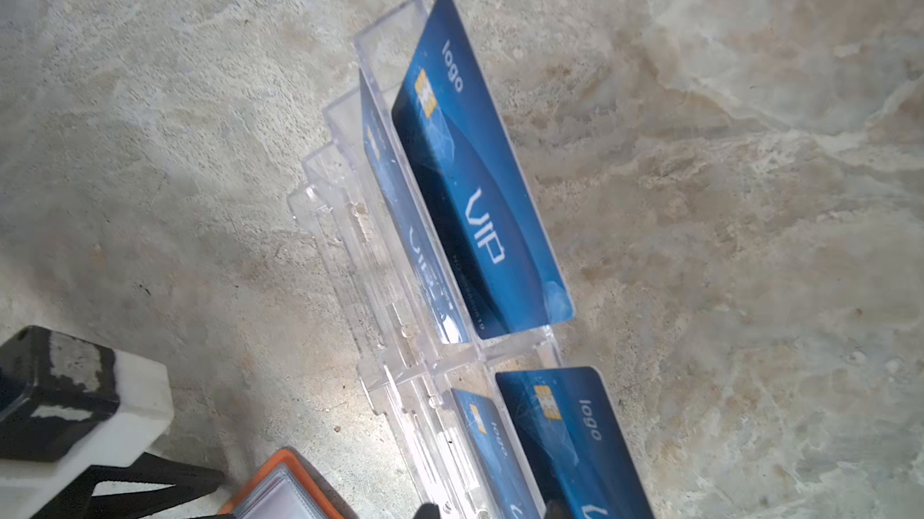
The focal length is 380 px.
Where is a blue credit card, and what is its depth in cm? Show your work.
Pixel: (444, 115)
Endpoints: (417, 46), (529, 328)
Span in pixels = sqrt((529 - 417)^2 + (328 - 46)^2) = 303 px
Real span: about 8.5 cm
Distance from the camera = focal length * real span / span in pixels = 380 * 8.5 / 303 = 10.7 cm
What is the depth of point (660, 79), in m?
0.19
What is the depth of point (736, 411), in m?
0.20
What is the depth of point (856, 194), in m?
0.18
